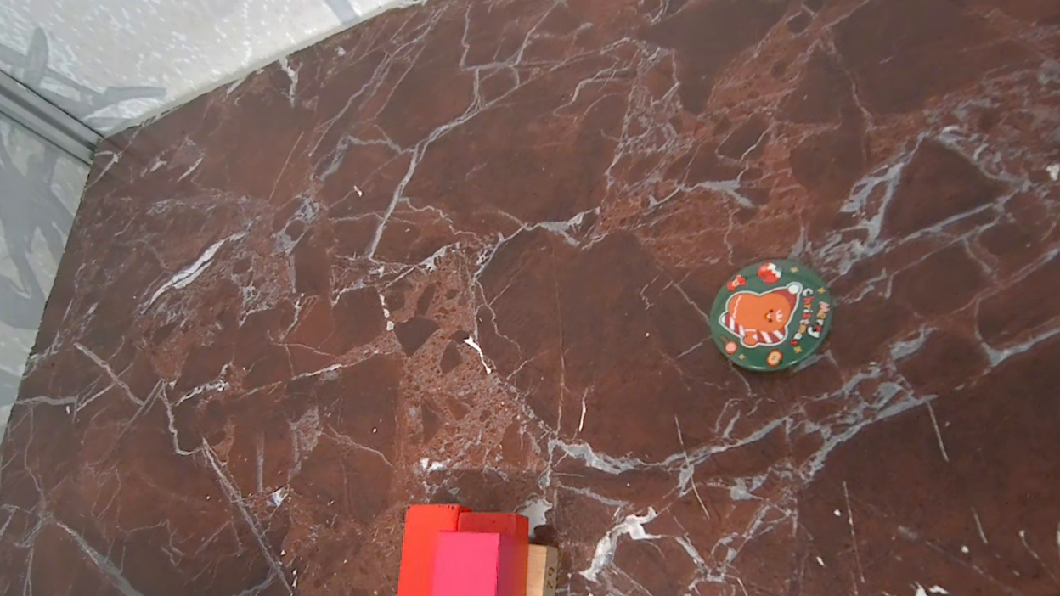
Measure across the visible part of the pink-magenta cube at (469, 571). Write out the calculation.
Actual span ≈ 3.3 cm
Edge pixels: (434, 569), (511, 575)
Span in the image = sqrt((511 - 434)^2 + (575 - 569)^2) = 77 px
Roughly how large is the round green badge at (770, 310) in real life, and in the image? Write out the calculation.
Actual span ≈ 4.7 cm
Edge pixels: (767, 262), (775, 370)
Span in the image = sqrt((775 - 767)^2 + (370 - 262)^2) = 108 px
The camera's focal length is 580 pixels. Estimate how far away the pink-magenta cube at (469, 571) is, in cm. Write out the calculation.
Depth = focal length * actual span / span in the image = 580 * 3.3 / 77 = 24.9 cm
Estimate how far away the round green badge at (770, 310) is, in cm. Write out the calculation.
Depth = focal length * actual span / span in the image = 580 * 4.7 / 108 = 25.2 cm
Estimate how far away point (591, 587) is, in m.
0.257
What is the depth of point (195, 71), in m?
0.577
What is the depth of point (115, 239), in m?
0.546
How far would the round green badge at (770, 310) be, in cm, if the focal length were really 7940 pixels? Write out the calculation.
Depth = focal length * actual span / span in the image = 7940 * 4.7 / 108 = 345.5 cm
